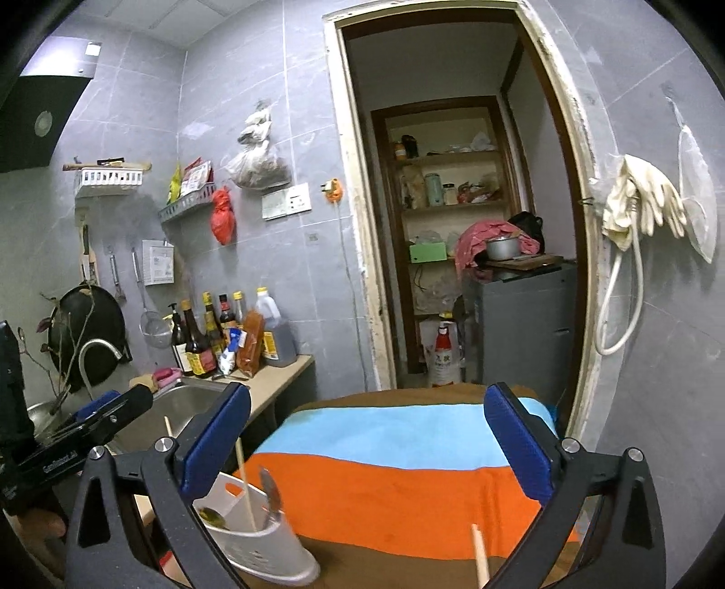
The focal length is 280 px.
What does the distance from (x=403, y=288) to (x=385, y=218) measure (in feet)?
1.717

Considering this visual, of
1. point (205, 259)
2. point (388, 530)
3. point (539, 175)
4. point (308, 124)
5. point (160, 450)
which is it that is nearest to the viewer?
point (160, 450)

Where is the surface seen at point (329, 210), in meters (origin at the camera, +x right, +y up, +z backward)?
(-0.101, 0.277, -0.775)

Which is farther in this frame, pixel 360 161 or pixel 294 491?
pixel 360 161

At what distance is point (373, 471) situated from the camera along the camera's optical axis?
0.377m

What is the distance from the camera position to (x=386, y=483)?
0.351 metres

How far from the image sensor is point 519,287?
101.5 cm

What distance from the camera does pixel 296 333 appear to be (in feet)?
2.974

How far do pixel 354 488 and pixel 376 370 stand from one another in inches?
20.94

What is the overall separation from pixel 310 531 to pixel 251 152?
0.919m

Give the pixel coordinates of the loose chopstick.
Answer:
(479, 557)

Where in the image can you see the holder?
[258, 539]

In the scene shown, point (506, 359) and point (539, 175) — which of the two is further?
point (539, 175)

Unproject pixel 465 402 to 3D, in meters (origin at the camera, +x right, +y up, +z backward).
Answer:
(0.193, -0.185, -0.488)

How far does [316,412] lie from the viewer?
0.556m

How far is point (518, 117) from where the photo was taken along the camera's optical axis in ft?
4.153

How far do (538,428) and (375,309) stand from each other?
755mm

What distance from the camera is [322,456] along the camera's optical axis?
0.411m

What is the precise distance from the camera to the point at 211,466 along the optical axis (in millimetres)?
69
